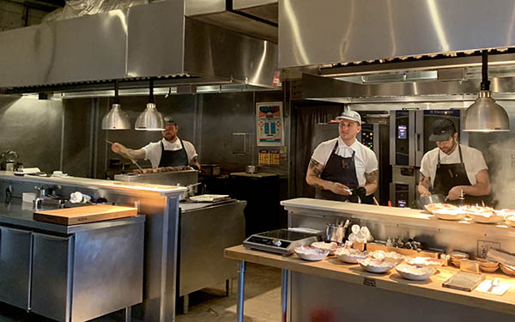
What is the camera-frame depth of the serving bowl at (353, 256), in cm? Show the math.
Edges: (335, 252), (366, 255)
True span across the view ≈ 19.7 cm
Apparent span = √((366 - 335)² + (255 - 252)²) = 31 px
Focal length ≈ 470 px
Distance = focal length × true span / apparent span = 470 × 19.7 / 31 = 298.7 cm
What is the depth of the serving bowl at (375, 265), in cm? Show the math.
Edges: (358, 262), (394, 267)
True span across the view ≈ 20.6 cm
Apparent span = √((394 - 358)² + (267 - 262)²) = 36 px
Distance = focal length × true span / apparent span = 470 × 20.6 / 36 = 268.9 cm
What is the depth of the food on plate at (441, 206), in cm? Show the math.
Edges: (427, 211), (458, 206)
True span across the view ≈ 20.9 cm
Apparent span = √((458 - 427)² + (211 - 206)²) = 31 px
Distance = focal length × true span / apparent span = 470 × 20.9 / 31 = 316.9 cm
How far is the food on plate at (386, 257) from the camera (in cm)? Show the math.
Edges: (370, 252), (403, 260)
True span across the view ≈ 21.2 cm
Apparent span = √((403 - 370)² + (260 - 252)²) = 34 px
Distance = focal length × true span / apparent span = 470 × 21.2 / 34 = 293.1 cm
